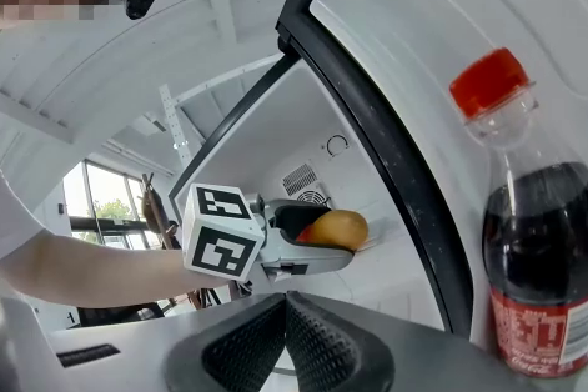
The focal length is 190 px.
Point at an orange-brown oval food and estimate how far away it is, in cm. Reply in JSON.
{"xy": [342, 229], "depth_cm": 22.0}
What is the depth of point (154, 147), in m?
4.72
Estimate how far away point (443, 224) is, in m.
0.10
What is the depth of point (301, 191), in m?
0.45
